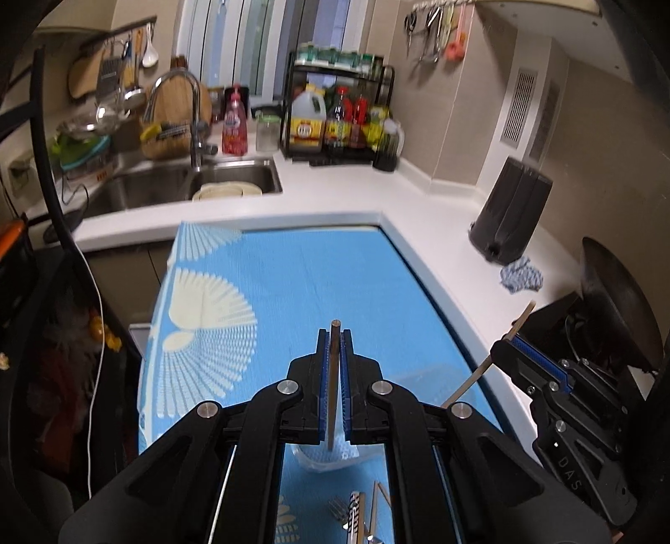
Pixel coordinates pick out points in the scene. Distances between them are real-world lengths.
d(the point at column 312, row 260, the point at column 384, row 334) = 20.5 cm.
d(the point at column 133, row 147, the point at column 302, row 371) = 115.1 cm.
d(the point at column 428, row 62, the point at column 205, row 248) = 87.0 cm.
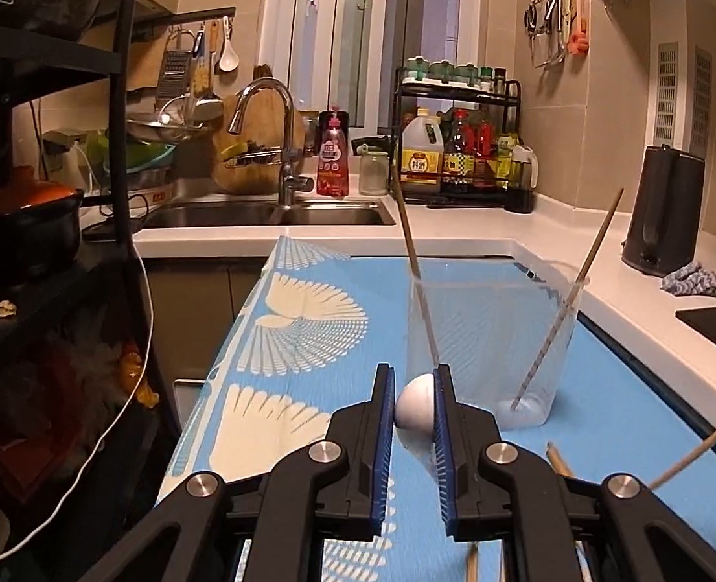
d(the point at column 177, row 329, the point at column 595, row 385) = 80.3 cm.
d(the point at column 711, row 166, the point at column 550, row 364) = 91.9 cm.
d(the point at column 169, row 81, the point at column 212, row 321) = 86.6 cm.
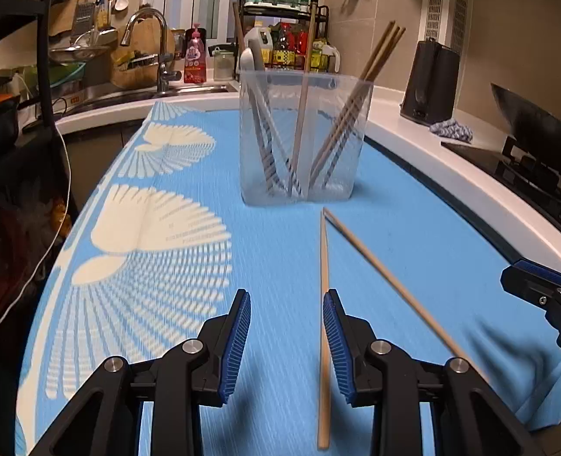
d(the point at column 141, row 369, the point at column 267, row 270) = 16.1 cm.
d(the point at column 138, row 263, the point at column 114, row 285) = 3.3 cm.
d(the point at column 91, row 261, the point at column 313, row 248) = 21.2 cm.
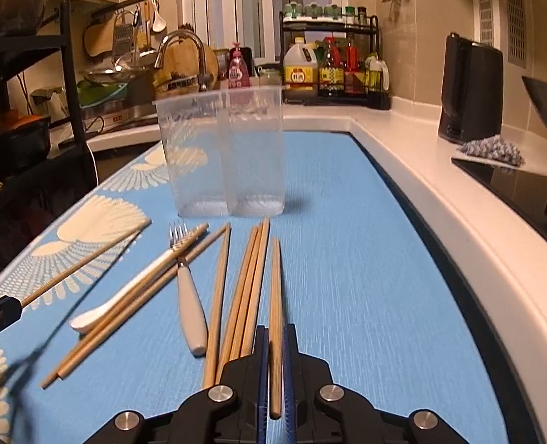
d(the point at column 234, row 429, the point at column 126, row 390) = 14.2 cm.
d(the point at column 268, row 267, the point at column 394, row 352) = 13.6 cm.
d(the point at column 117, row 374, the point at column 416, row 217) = 34.9 cm.
